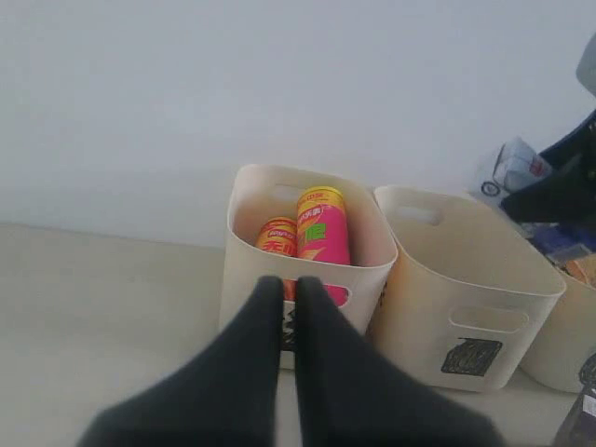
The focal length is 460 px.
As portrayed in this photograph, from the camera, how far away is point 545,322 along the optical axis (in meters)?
0.50

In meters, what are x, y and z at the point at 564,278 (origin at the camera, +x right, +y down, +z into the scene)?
(0.279, 0.080, 0.480)

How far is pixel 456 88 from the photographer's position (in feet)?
1.95

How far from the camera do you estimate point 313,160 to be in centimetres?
63.6

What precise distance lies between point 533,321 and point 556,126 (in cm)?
30.3

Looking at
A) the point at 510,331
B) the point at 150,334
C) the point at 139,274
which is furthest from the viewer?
the point at 139,274

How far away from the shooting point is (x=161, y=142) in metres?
0.61

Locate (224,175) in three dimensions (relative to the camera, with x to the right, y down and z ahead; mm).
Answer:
(-99, -37, 638)

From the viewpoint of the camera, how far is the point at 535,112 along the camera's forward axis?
612 millimetres

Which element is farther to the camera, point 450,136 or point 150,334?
point 450,136

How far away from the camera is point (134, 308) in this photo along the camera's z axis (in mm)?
533

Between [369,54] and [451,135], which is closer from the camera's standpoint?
[369,54]

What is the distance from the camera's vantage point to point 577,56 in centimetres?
57.8

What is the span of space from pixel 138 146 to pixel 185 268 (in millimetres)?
176

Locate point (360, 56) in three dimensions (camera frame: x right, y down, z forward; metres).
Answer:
(0.080, -0.181, 0.571)

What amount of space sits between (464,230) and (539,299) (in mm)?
215

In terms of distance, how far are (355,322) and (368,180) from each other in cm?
25.1

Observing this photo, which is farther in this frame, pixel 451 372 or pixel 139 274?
pixel 139 274

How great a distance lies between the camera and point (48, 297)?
52.5 centimetres

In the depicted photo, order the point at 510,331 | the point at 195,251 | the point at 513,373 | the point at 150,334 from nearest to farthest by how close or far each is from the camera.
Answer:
the point at 510,331 → the point at 150,334 → the point at 513,373 → the point at 195,251

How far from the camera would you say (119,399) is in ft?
1.38

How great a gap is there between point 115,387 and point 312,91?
15.77 inches

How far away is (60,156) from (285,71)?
12.66 inches
